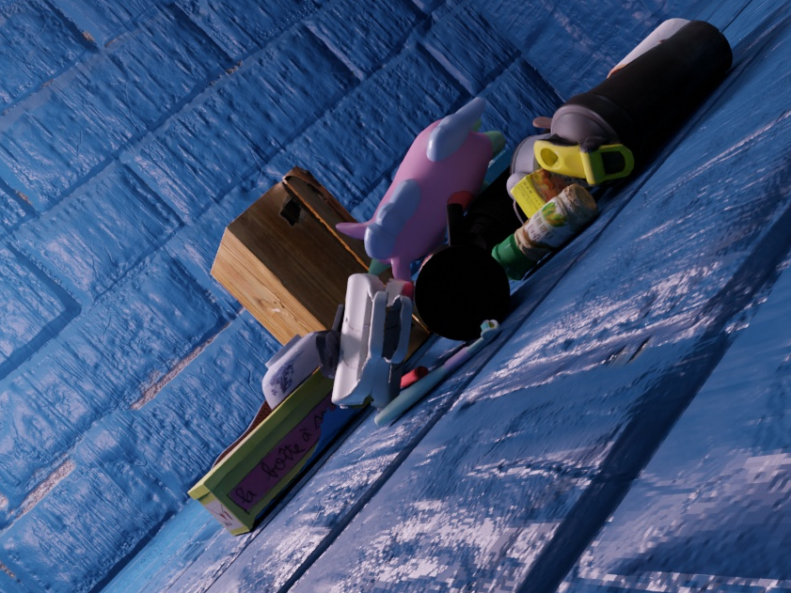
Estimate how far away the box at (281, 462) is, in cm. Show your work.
Opposite edges: (332, 380), (211, 514)
Real span across the view: about 21.3 cm
Span in pixels = sqrt((332 - 211)^2 + (514 - 380)^2) = 181 px
Focal length: about 860 px
Distance = focal length * real span / span in pixels = 860 * 21.3 / 181 = 101.2 cm
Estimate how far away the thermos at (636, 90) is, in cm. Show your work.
Opposite edges: (514, 172), (706, 22)
Real span across the view: about 24.2 cm
Span in pixels = sqrt((706 - 514)^2 + (172 - 22)^2) = 244 px
Distance = focal length * real span / span in pixels = 860 * 24.2 / 244 = 85.3 cm
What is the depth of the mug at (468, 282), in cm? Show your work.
Opposite edges: (458, 206), (458, 340)
Real span across the view: about 12.2 cm
Span in pixels = 340 - 206 = 134 px
Distance = focal length * real span / span in pixels = 860 * 12.2 / 134 = 78.3 cm
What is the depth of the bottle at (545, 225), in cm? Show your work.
Opposite edges: (502, 267), (591, 195)
Real span across the view: about 10.9 cm
Span in pixels = sqrt((591 - 502)^2 + (267 - 195)^2) = 114 px
Distance = focal length * real span / span in pixels = 860 * 10.9 / 114 = 82.2 cm
